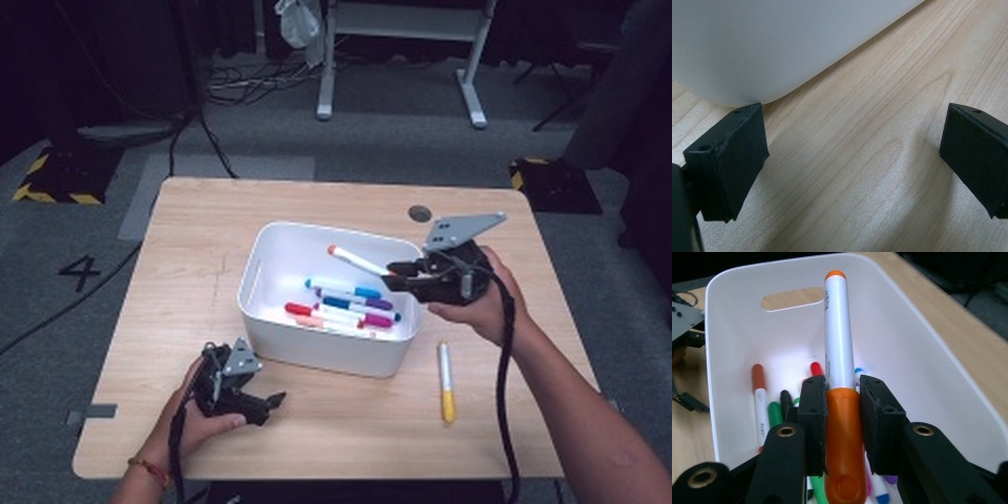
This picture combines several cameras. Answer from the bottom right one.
**The orange-capped white marker at 838,341 is how far from the camera?
(A) 0.043 m
(B) 0.166 m
(C) 0.106 m
(D) 0.068 m**
(C) 0.106 m

**The surface at 676,328 is how far from the camera?
(A) 0.217 m
(B) 0.915 m
(C) 0.445 m
(D) 0.106 m**
(A) 0.217 m

**The surface at 793,353 is how far from the camera?
(A) 0.185 m
(B) 0.099 m
(C) 0.346 m
(D) 0.648 m**
(C) 0.346 m

**The surface at 756,303 is how far from the camera?
(A) 0.264 m
(B) 0.441 m**
(A) 0.264 m

**The surface at 868,306 is how far from the camera?
(A) 0.284 m
(B) 0.538 m**
(A) 0.284 m

**The surface at 685,453 is how far from the camera?
(A) 0.260 m
(B) 0.153 m**
(A) 0.260 m

**Estimate the true distance between the surface at 949,284 and the orange-capped white marker at 838,341.
(A) 1.784 m
(B) 1.168 m**
(A) 1.784 m

